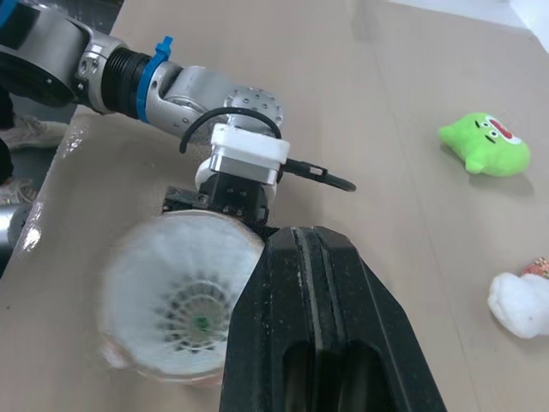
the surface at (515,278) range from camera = 31.2 centimeters
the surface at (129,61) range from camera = 27.7 centimeters
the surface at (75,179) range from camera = 30.8 centimeters
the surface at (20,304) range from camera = 24.5 centimeters
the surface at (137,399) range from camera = 22.6 centimeters
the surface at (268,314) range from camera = 6.1 centimeters
